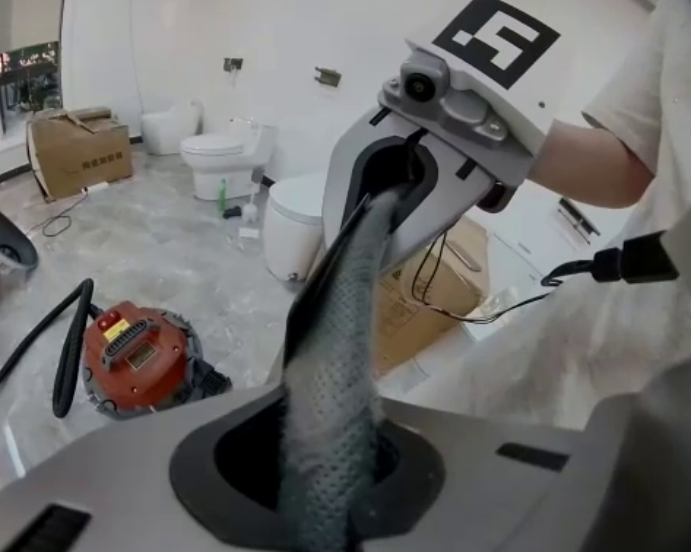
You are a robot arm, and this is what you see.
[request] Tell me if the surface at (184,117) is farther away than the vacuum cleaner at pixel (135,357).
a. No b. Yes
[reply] b
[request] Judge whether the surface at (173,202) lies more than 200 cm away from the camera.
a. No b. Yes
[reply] a
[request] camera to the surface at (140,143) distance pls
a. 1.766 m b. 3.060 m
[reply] a
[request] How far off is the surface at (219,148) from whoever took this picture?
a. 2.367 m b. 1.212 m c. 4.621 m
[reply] b
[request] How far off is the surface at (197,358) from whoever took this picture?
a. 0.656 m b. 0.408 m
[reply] b
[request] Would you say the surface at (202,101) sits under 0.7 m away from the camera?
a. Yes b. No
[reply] b
